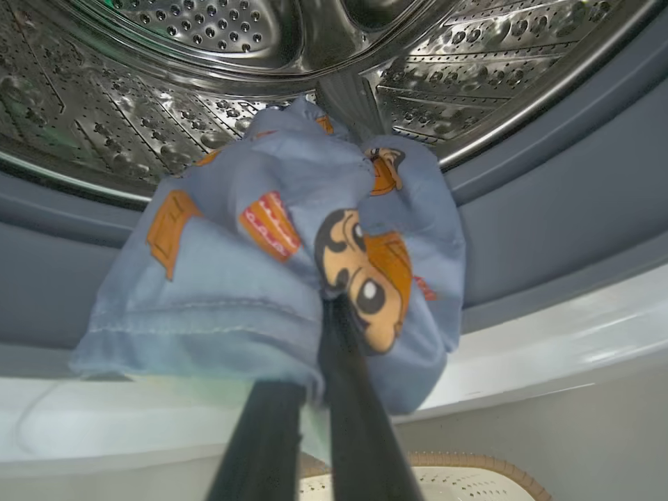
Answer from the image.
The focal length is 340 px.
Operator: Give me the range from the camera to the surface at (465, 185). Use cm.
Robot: It's about 16.4 centimeters away.
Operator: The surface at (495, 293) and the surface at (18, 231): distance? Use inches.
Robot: About 7.4 inches, straight-line.
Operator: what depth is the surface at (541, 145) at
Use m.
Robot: Approximately 0.145 meters.
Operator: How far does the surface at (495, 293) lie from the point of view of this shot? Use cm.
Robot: Its depth is about 13.8 centimeters.
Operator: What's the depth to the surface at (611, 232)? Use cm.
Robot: Close to 11.7 centimeters.
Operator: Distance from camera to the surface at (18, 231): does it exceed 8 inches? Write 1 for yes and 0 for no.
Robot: 0
